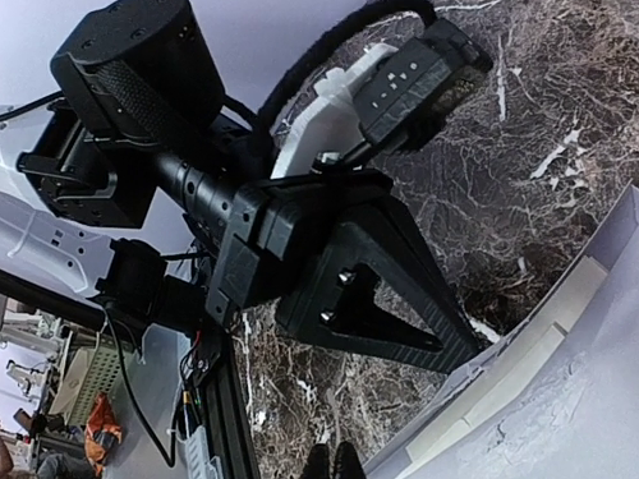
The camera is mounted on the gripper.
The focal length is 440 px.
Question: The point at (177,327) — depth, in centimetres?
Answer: 50.0 centimetres

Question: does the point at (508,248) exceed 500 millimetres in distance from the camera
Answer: nope

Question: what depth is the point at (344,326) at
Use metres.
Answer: 0.184 metres

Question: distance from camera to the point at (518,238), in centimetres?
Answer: 22.0 centimetres

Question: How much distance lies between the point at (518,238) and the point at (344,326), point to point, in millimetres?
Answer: 109 millimetres

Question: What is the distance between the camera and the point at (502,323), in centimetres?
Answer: 20.8 centimetres

